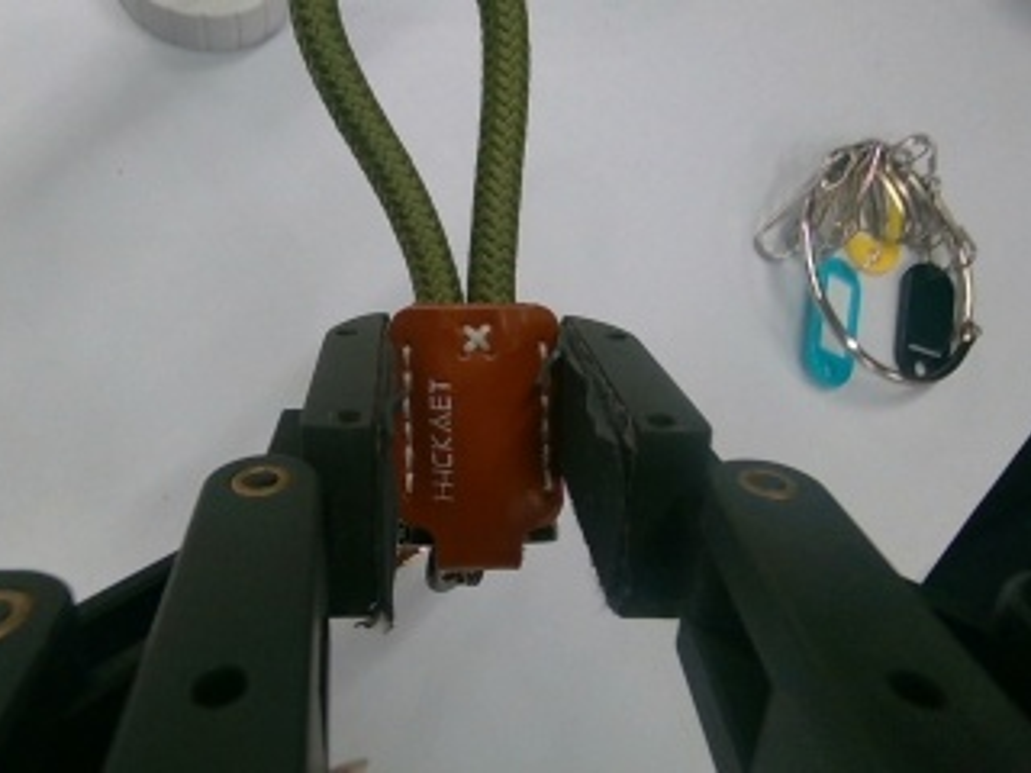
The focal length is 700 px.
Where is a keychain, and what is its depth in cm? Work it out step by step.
Position in the image: (865, 223)
Endpoints: (828, 156), (918, 380)
Size in pixels = √((918 − 828)² + (380 − 156)²) = 241 px
Actual size ≈ 8.7 cm
Distance from the camera = focal length × actual size / size in pixels = 700 × 8.7 / 241 = 25.3 cm
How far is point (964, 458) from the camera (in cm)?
25.3
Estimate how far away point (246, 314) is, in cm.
20.9
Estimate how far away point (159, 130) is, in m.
0.215
